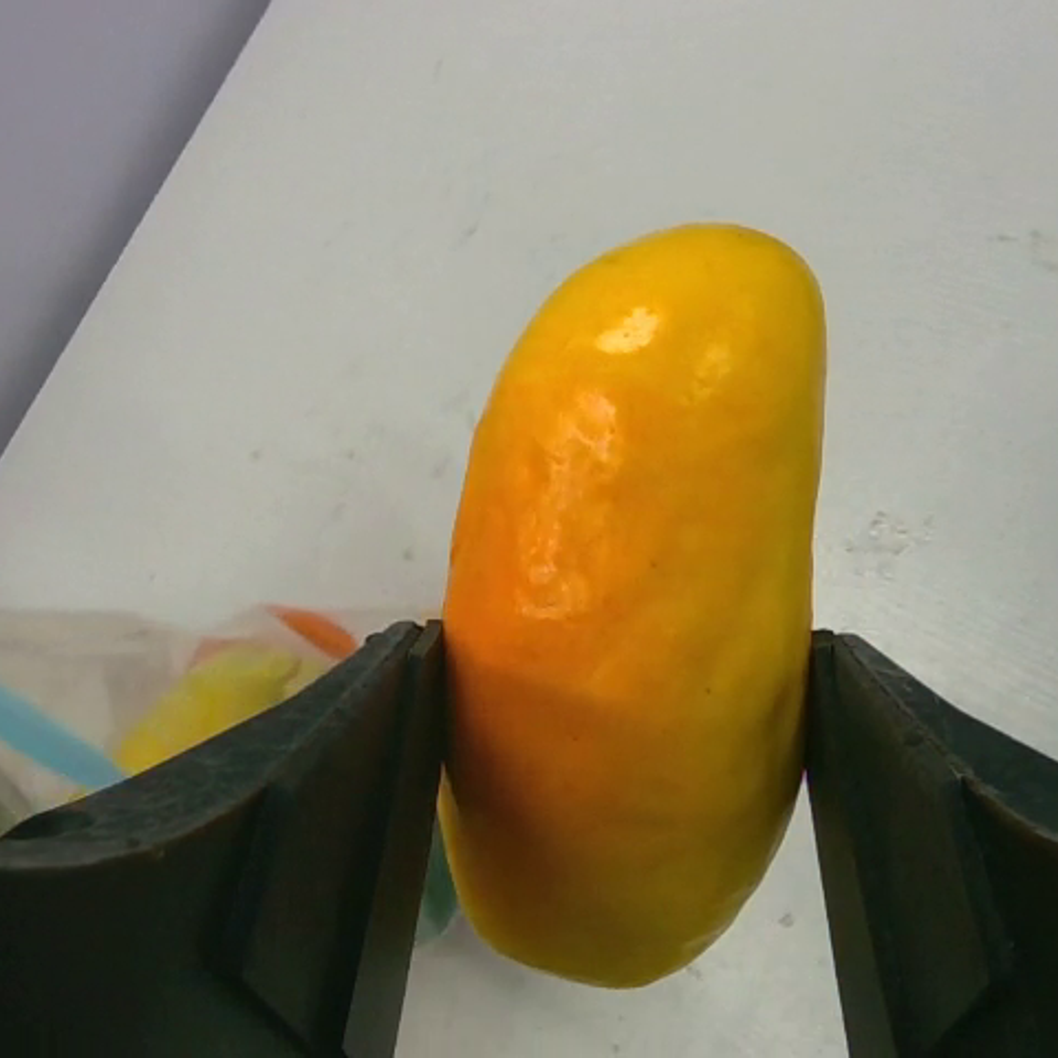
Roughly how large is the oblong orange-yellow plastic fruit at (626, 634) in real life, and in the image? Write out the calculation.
Actual size ~ 10.7 cm
Edges: (606, 986), (649, 236)
Apparent size = sqrt((649 - 606)**2 + (986 - 236)**2) = 751 px
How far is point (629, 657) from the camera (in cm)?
12.0
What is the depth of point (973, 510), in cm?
39.3
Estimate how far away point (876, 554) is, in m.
0.404
